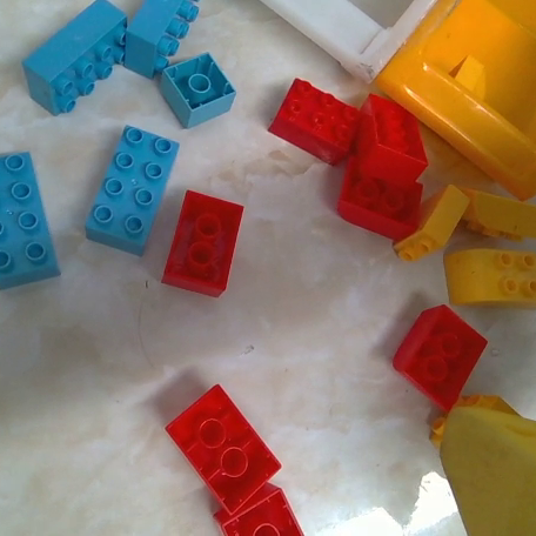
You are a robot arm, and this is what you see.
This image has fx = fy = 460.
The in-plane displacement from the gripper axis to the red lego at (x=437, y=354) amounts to 0.120m right and 0.082m down.
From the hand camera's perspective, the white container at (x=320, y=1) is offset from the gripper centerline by 0.090m up.
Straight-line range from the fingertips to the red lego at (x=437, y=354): 0.194m.
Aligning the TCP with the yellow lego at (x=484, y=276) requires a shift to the right.
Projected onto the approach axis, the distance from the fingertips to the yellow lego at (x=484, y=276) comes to 0.169m.
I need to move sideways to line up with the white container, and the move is 0.065m right.
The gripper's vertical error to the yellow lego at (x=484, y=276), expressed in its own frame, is 0.056m down.
